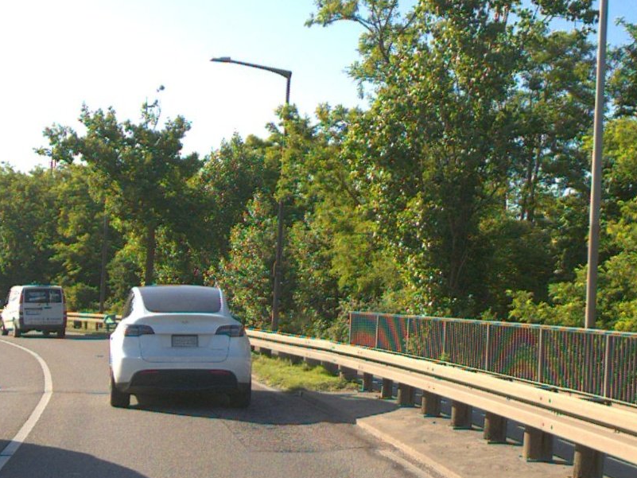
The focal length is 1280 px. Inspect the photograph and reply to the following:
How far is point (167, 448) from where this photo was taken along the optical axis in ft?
40.5

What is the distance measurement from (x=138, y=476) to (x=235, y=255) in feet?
143

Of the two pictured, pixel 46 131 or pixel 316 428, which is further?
pixel 46 131

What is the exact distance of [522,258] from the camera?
34.4 metres

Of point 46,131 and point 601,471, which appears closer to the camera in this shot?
point 601,471

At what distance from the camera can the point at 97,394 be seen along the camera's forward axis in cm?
2029

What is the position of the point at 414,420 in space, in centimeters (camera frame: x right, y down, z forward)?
(108, 195, 1447)

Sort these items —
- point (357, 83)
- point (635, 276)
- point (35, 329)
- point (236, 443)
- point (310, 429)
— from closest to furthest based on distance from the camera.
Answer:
1. point (236, 443)
2. point (310, 429)
3. point (635, 276)
4. point (357, 83)
5. point (35, 329)

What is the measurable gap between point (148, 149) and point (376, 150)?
2242 centimetres

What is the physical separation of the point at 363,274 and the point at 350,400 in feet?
63.0

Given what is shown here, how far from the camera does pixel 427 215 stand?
2523cm

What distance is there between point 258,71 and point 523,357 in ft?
77.8

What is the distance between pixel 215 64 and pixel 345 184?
1147cm

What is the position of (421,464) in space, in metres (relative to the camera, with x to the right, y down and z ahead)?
(0.91, 1.90, 11.27)

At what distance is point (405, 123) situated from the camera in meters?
26.6

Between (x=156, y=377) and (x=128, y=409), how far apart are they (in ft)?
2.88

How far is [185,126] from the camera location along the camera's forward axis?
150 feet

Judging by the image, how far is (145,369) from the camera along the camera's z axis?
1632cm

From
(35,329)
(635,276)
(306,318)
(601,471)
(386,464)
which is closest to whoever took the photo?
(601,471)

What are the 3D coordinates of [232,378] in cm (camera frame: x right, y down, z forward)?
(-112, 173, 1655)

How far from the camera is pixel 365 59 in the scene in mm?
32780

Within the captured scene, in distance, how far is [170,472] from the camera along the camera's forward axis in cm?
1081

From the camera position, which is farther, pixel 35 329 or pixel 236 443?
pixel 35 329
